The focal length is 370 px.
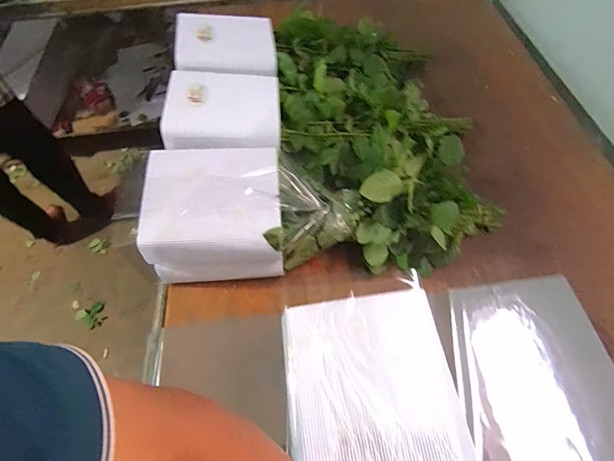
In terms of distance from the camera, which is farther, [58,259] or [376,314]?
[58,259]

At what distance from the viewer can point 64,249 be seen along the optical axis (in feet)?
4.818

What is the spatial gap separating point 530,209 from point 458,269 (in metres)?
0.219

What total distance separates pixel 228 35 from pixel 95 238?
104.8cm

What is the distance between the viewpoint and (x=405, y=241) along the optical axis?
62.0 cm

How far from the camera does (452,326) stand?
597mm

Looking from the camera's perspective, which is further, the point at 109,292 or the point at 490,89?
the point at 109,292

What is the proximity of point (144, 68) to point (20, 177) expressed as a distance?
2.375 feet

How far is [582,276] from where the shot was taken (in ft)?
2.089

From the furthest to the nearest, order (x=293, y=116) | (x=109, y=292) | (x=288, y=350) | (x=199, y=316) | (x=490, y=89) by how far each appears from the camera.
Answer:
(x=109, y=292) → (x=490, y=89) → (x=293, y=116) → (x=199, y=316) → (x=288, y=350)

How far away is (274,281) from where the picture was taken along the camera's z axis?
0.648m

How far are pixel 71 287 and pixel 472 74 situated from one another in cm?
144.4

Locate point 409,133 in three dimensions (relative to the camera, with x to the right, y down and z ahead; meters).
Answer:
(0.213, -0.202, 0.769)

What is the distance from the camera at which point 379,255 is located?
625mm

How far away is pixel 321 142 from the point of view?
2.396 ft

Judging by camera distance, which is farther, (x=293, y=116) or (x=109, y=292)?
(x=109, y=292)

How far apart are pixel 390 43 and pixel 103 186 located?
1331mm

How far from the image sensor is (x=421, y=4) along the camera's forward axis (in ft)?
3.091

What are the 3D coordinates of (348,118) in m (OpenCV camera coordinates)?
(0.082, -0.221, 0.733)

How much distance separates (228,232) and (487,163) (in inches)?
22.63

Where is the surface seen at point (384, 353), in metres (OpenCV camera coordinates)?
(0.092, 0.146, 0.438)

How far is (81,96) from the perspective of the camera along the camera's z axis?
1613mm

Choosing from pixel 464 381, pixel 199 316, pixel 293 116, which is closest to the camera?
pixel 464 381
